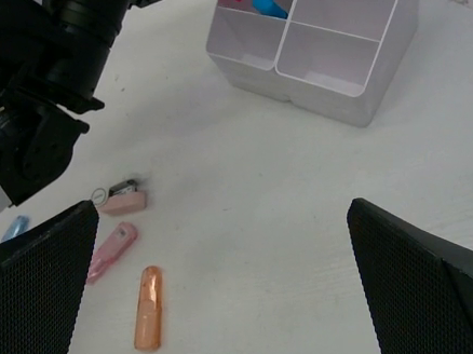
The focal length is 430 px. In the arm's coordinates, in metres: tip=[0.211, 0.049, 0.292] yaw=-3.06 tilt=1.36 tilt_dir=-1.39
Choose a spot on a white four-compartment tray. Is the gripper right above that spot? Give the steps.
White four-compartment tray: at (329, 60)
Going straight down, the gripper lands at: (351, 299)
Error right in the image ≈ 0.014 m (as if seen from straight overhead; perspective puts the point's pixel left of the landing spot)
Error up in the image ≈ 0.226 m
Image right, in the arm's axes = (cos(yaw), sin(yaw)) = (cos(-3.06), sin(-3.06)) = (-0.997, -0.082)
Image up, in the arm's axes = (-sin(yaw), cos(yaw)) = (0.082, -0.997)
Move = error right × image right + error up × image up = 0.014 × (-0.997, -0.082) + 0.226 × (0.082, -0.997) = (0.005, -0.226) m
New position = tip + move = (0.211, 0.049) + (0.005, -0.226) = (0.216, -0.177) m
Length of the move = √(0.005² + (-0.226)²) = 0.226 m
Lined up (within 0.02 m)? 0.226 ≥ 0.02, so no
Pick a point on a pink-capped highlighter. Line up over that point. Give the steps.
Pink-capped highlighter: at (125, 233)
Going straight down, the gripper lands at: (351, 299)
Error right in the image ≈ -0.242 m
Error up in the image ≈ 0.081 m
Image right, in the arm's axes = (cos(yaw), sin(yaw)) = (cos(-3.06), sin(-3.06)) = (-0.997, -0.082)
Image up, in the arm's axes = (-sin(yaw), cos(yaw)) = (0.082, -0.997)
Move = error right × image right + error up × image up = -0.242 × (-0.997, -0.082) + 0.081 × (0.082, -0.997) = (0.248, -0.061) m
New position = tip + move = (0.211, 0.049) + (0.248, -0.061) = (0.459, -0.012) m
Length of the move = √(0.248² + (-0.061)²) = 0.255 m
Lined up before the move (within 0.02 m)? 0.255 ≥ 0.02, so no
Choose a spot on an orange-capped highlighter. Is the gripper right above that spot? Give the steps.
Orange-capped highlighter: at (147, 334)
Going straight down, the gripper lands at: (351, 299)
Error right in the image ≈ -0.205 m
Error up in the image ≈ -0.027 m
Image right, in the arm's axes = (cos(yaw), sin(yaw)) = (cos(-3.06), sin(-3.06)) = (-0.997, -0.082)
Image up, in the arm's axes = (-sin(yaw), cos(yaw)) = (0.082, -0.997)
Move = error right × image right + error up × image up = -0.205 × (-0.997, -0.082) + (-0.027) × (0.082, -0.997) = (0.202, 0.044) m
New position = tip + move = (0.211, 0.049) + (0.202, 0.044) = (0.413, 0.093) m
Length of the move = √(0.202² + 0.044²) = 0.207 m
Lined up (within 0.02 m)? 0.207 ≥ 0.02, so no
